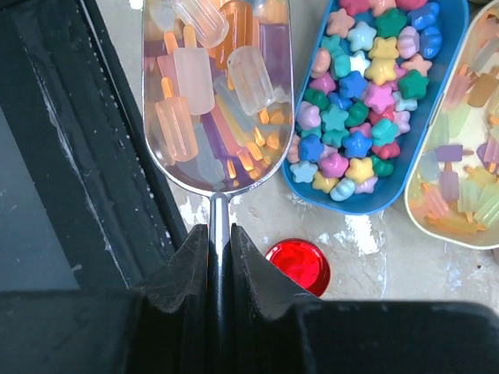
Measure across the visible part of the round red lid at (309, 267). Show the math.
Physical size ~ 6.0 cm
Edge pixels: (278, 242), (328, 282)
Size in pixels = sqrt((328 - 278)**2 + (282 - 242)**2) = 64 px
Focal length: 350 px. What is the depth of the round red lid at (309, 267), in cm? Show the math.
Depth = focal length * physical size / size in pixels = 350 * 6.0 / 64 = 32.8 cm
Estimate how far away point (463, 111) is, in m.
0.289
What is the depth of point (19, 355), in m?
0.030
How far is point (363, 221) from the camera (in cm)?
32.5
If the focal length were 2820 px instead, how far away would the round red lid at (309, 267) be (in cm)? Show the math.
Depth = focal length * physical size / size in pixels = 2820 * 6.0 / 64 = 264.4 cm
